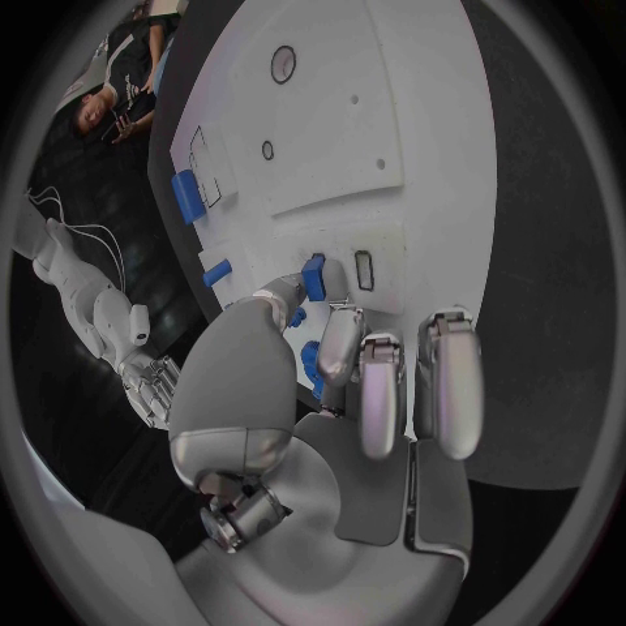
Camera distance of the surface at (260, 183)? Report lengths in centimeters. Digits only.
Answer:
12.7
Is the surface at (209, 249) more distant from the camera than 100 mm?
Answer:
Yes
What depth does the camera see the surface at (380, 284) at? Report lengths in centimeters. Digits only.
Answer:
11.2
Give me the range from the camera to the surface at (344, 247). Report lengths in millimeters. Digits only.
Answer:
114
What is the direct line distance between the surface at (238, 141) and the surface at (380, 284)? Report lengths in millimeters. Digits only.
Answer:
161
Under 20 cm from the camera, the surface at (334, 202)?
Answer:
Yes
